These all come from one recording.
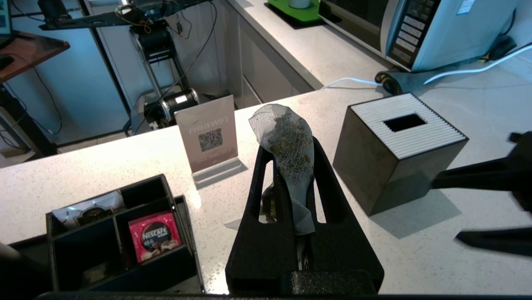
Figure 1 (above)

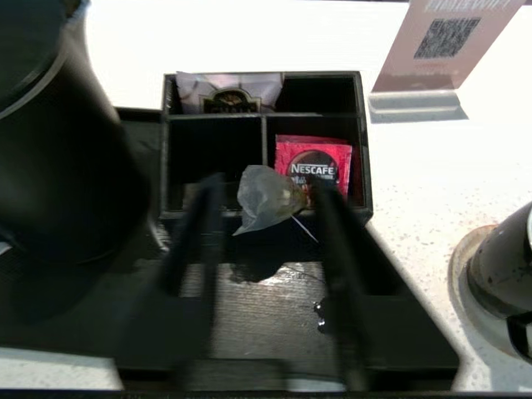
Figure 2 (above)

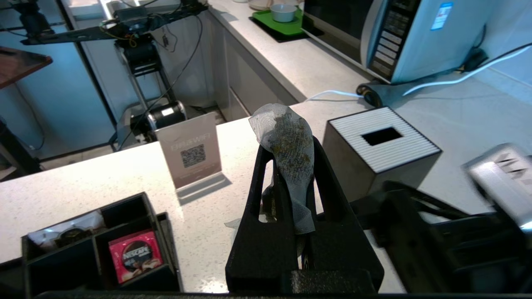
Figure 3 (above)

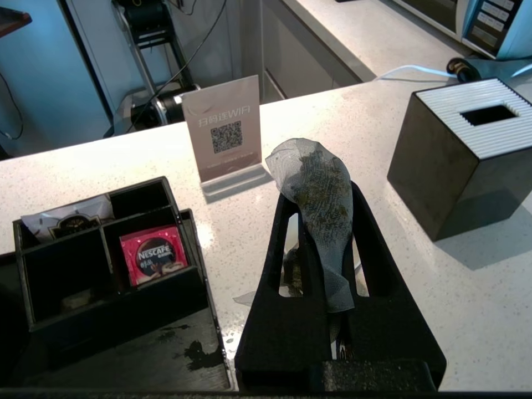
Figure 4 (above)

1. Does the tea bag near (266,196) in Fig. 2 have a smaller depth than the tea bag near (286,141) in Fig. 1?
no
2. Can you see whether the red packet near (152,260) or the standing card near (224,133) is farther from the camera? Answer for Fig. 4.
the standing card
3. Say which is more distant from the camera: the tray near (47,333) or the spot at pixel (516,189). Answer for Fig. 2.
the spot at pixel (516,189)
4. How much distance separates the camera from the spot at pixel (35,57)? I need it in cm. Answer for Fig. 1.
97.7 cm
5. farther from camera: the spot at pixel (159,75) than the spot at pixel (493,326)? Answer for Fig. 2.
yes
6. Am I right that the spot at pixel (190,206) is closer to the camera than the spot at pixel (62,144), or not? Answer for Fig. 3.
yes
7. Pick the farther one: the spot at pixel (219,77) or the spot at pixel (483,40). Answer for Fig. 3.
the spot at pixel (219,77)
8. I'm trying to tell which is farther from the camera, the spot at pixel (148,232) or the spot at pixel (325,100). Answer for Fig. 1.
the spot at pixel (325,100)
